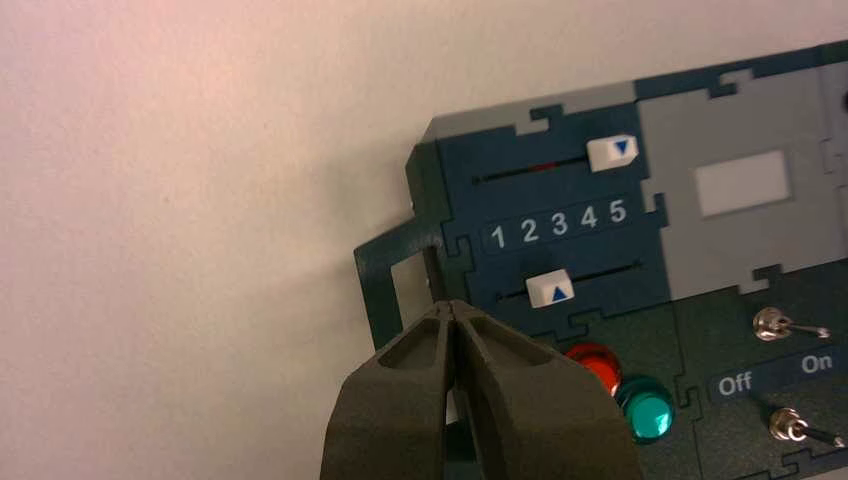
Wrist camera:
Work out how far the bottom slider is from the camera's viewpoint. approx. 7.7 inches
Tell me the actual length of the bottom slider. approx. 0.8 inches
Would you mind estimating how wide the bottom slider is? approx. 0.6 inches
